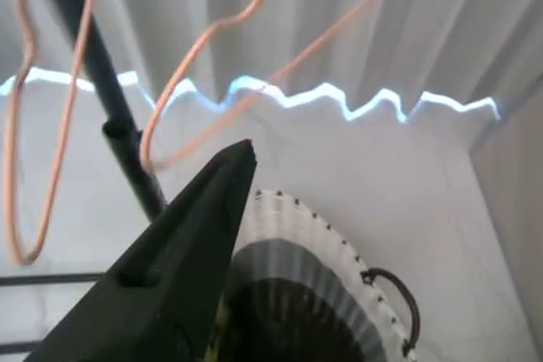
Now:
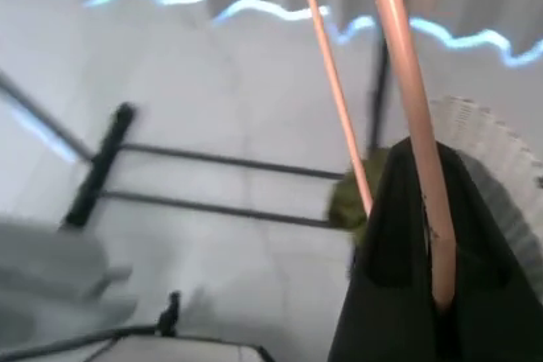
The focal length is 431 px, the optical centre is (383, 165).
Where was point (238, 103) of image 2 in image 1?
[25, 202]
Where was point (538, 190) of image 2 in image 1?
[362, 286]
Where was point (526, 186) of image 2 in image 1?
[351, 283]
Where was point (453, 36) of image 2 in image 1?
[287, 95]
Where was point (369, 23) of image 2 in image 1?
[192, 87]
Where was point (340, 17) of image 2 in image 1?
[151, 86]
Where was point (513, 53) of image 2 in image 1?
[351, 106]
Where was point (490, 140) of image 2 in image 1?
[311, 232]
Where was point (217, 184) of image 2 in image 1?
out of view
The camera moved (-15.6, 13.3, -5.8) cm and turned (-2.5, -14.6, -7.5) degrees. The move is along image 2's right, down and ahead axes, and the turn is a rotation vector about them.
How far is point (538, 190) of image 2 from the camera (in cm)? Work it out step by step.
Match in image 1: (362, 286)
Lens distortion: small
Without the rotation = (362, 286) rotated by (2.5, 14.6, 7.5) degrees = (458, 271)
Shift in y = 271 - 190 = 81 px
Pixels from centre = 271 - 165 = 106 px
Depth = (focal length × move down - pixels from centre × move ahead) / shift = (431 × 13.3 - 106 × (-5.8)) / 81 = (5732.3 - (-614.8)) / 81 = 6347.1 / 81 = 78.4 cm
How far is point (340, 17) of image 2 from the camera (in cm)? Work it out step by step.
Match in image 1: (151, 86)
Lens distortion: small
Without the rotation = (151, 86) rotated by (2.5, 14.6, 7.5) degrees = (288, 54)
Shift in x = 288 - 340 = -52 px
Pixels from centre = 288 - 383 = -95 px
Depth = (focal length × move right - pixels from centre × move ahead) / shift = (431 × (-15.6) - (-95) × (-5.8)) / (-52) = (-6723.6 - 551) / (-52) = -7274.6 / (-52) = 139.9 cm
